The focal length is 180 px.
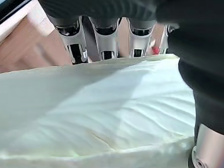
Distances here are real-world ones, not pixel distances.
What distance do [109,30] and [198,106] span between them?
0.094 m

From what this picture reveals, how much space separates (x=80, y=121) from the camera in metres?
0.115

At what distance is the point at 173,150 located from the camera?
10.1 cm

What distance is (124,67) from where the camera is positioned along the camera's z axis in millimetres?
133

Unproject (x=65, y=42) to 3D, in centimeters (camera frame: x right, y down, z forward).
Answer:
(-3.5, -3.1, 14.9)

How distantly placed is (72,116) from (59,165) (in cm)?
3.1

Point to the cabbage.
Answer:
(79, 119)

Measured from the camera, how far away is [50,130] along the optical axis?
117mm

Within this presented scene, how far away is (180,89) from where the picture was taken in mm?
119

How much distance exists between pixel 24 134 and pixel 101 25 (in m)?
0.090

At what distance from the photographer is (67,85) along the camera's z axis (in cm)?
13.0

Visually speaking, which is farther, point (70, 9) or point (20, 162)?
point (20, 162)

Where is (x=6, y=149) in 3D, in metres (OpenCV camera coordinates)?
(-0.067, 0.042, 0.116)

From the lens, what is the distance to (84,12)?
0.267 feet

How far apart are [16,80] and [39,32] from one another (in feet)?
0.438

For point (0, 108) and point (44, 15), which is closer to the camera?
point (0, 108)

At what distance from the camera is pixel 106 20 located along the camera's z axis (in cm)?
13.0

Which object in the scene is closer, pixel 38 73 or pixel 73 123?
pixel 73 123
